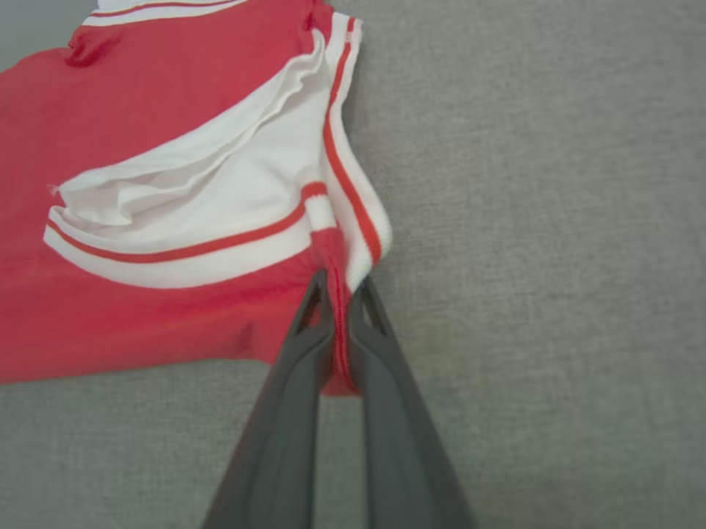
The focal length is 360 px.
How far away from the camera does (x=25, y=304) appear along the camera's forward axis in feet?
0.52

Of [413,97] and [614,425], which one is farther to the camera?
[413,97]

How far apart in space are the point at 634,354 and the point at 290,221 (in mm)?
125

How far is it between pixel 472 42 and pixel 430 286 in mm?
119

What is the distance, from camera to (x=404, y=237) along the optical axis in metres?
0.14

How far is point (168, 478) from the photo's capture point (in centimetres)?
13.5

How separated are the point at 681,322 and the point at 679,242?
28mm

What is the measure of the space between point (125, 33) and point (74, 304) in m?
0.18

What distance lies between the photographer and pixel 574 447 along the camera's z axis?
0.11 metres

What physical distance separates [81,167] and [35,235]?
1.67 inches

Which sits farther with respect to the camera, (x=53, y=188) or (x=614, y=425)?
(x=53, y=188)

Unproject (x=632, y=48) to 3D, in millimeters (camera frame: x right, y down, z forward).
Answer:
(118, -91, 148)

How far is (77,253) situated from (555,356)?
0.639ft

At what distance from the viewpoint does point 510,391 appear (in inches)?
4.71

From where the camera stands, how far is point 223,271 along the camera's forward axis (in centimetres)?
14.0

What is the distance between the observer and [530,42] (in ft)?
0.52

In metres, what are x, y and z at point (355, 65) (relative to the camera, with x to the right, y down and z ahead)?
(0.001, -0.098, 0.174)

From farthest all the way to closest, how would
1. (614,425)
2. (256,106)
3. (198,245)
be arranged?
(256,106) > (198,245) > (614,425)

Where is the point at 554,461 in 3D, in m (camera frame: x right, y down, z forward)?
(0.063, 0.062, 0.112)

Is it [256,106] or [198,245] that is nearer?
[198,245]

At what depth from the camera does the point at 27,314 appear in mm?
159

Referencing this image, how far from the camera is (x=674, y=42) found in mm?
145

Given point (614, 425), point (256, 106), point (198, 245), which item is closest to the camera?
point (614, 425)
